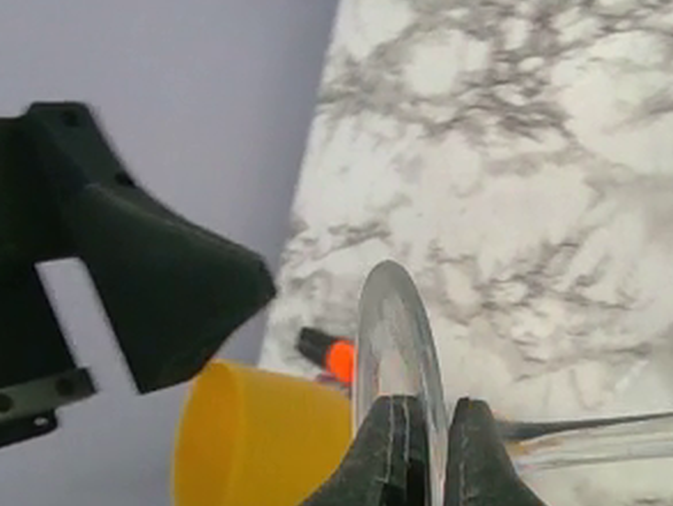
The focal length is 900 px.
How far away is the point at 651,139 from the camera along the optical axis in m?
0.447

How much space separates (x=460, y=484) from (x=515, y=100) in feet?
1.607

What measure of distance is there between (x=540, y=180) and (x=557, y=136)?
0.027 meters

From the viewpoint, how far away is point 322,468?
42.1 centimetres

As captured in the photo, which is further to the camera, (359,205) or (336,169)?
(336,169)

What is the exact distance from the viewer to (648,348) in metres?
0.416

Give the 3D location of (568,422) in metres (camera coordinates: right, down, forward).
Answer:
(0.117, 0.085, 0.438)

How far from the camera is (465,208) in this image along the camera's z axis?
0.584 m

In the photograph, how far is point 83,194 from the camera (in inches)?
10.90

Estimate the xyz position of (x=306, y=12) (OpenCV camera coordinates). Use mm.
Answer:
(-25, -227, 885)

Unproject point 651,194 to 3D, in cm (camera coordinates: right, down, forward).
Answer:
(15.8, -3.0, 43.8)

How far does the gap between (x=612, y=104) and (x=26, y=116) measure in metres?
0.306

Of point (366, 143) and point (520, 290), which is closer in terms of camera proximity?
point (520, 290)

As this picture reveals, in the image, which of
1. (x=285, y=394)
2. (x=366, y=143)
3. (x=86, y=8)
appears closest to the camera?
(x=285, y=394)

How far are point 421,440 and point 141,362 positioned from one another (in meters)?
0.171

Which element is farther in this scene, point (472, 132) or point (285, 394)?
point (472, 132)

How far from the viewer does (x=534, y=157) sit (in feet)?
1.746

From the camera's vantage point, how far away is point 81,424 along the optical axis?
80.7 cm

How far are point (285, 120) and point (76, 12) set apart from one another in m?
0.199

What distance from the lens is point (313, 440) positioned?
16.49 inches

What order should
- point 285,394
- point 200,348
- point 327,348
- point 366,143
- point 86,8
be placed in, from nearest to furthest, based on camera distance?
1. point 200,348
2. point 285,394
3. point 327,348
4. point 366,143
5. point 86,8

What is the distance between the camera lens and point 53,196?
0.971ft

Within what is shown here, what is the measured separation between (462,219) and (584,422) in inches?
7.51
